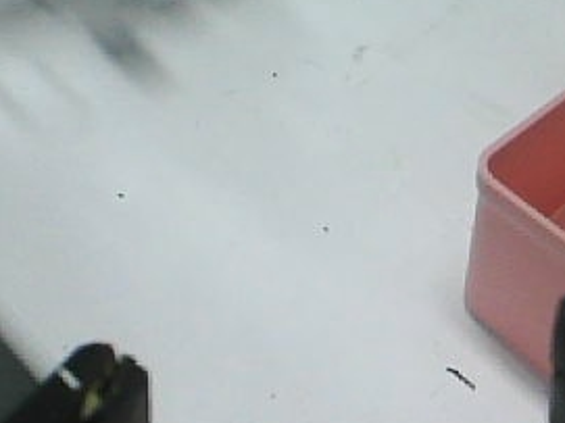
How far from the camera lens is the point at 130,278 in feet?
1.66

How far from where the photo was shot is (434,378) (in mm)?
481

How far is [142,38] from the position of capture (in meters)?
0.60

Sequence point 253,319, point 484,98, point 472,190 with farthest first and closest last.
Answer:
point 484,98 > point 472,190 > point 253,319

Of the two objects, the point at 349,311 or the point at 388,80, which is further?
the point at 388,80

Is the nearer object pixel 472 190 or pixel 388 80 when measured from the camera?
pixel 472 190

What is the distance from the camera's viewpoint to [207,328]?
491 mm

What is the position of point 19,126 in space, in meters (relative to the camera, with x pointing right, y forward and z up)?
(-0.141, 0.558, 0.046)

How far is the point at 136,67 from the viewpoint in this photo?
0.59 meters

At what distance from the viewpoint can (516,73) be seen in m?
0.60

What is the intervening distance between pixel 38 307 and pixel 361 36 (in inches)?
10.04

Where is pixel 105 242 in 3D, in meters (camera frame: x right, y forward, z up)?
(-0.088, 0.516, -0.015)

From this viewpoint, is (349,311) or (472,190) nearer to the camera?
(349,311)

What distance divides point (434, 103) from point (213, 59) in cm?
13.2

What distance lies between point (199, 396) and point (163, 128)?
6.33 inches

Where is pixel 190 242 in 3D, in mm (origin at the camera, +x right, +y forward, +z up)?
(-46, 519, -15)

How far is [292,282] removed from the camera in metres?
0.51

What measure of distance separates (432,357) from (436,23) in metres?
0.23

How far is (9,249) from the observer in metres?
0.51

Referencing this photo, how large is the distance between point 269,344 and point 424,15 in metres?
0.25

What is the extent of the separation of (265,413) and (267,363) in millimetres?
24

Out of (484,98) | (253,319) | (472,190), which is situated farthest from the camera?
(484,98)

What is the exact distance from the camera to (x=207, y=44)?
60.5 cm
